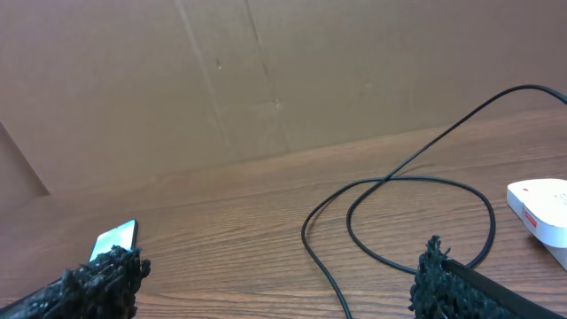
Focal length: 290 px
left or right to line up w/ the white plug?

The white plug? right.

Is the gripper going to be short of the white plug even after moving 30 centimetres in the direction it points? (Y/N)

N

